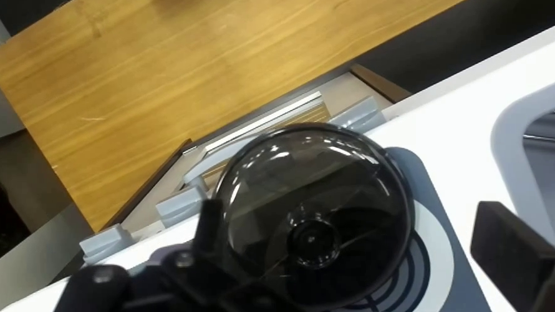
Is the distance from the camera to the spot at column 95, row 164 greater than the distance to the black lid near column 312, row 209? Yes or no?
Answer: yes
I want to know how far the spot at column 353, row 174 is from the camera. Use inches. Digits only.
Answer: 10.3
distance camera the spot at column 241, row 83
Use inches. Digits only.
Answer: 30.7
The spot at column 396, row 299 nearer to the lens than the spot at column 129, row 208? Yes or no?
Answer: yes
